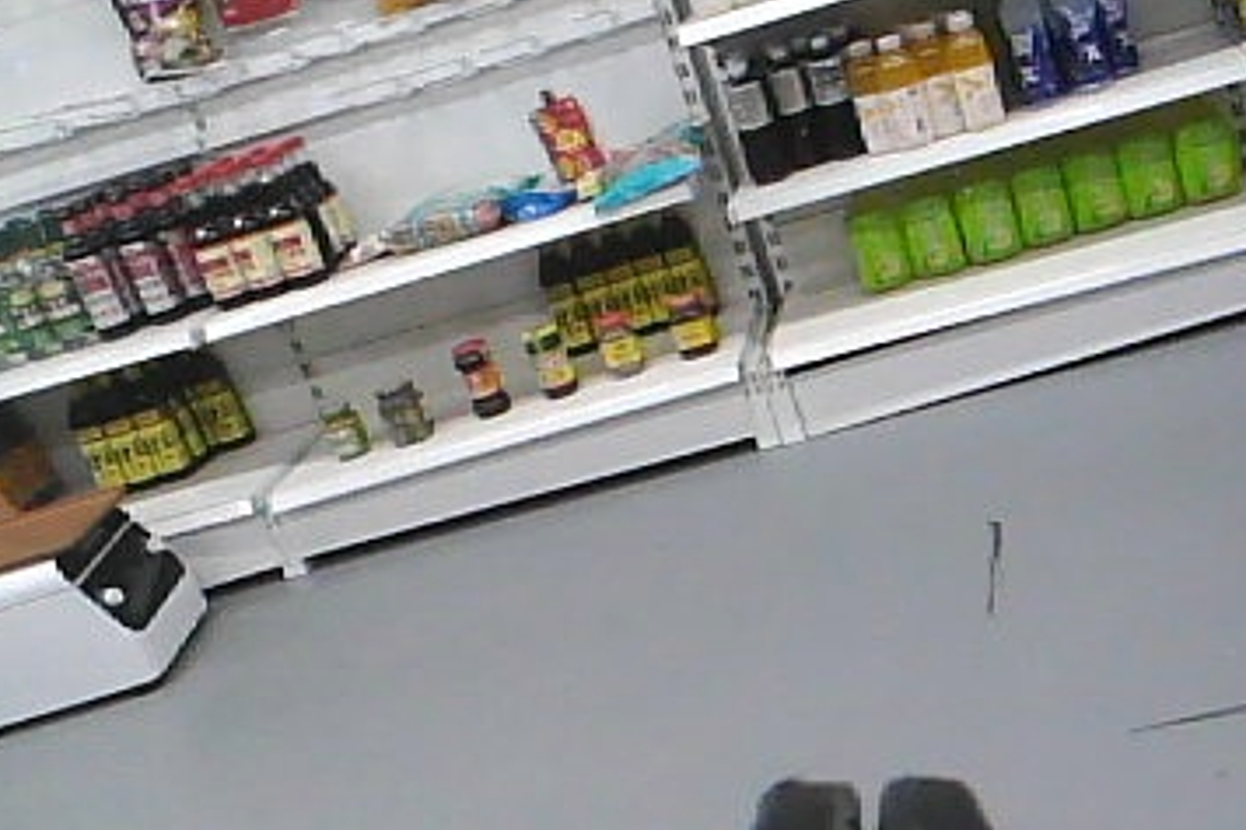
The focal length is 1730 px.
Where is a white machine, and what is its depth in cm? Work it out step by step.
Location: (89, 614)
Endpoints: (14, 526), (96, 696)
Apparent span = √((96 - 14)² + (696 - 526)²) = 189 px
Real span ≈ 32.9 cm
Depth = focal length · real span / apparent span = 1730 · 32.9 / 189 = 301.1 cm
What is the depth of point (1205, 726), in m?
1.844
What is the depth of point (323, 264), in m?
3.038
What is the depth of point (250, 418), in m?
3.454
